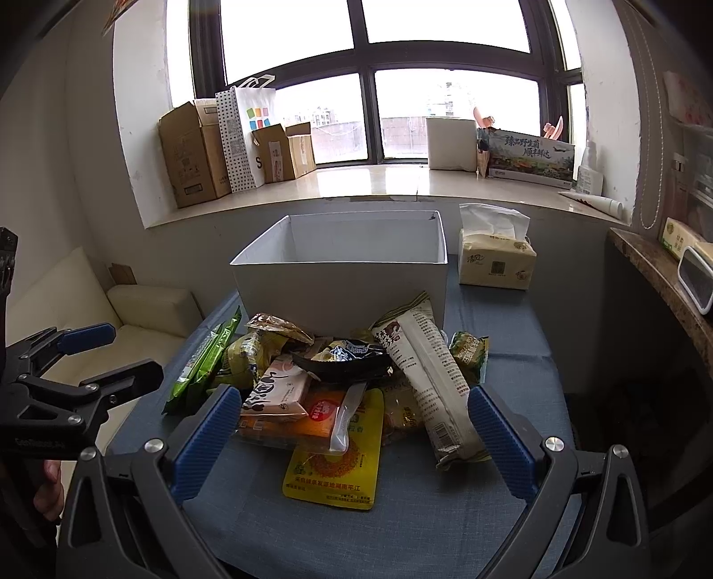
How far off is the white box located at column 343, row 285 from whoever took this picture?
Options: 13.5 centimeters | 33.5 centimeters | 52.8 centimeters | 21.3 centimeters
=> 33.5 centimeters
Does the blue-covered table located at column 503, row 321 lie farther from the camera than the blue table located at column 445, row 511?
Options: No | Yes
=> Yes
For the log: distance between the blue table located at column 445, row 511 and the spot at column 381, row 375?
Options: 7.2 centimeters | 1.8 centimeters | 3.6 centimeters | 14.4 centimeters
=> 14.4 centimeters
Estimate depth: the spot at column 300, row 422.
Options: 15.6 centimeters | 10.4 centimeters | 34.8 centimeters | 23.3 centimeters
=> 23.3 centimeters
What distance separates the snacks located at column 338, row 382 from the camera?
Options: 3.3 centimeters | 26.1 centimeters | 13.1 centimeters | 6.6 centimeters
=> 26.1 centimeters
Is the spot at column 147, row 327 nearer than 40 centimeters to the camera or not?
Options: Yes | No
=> No
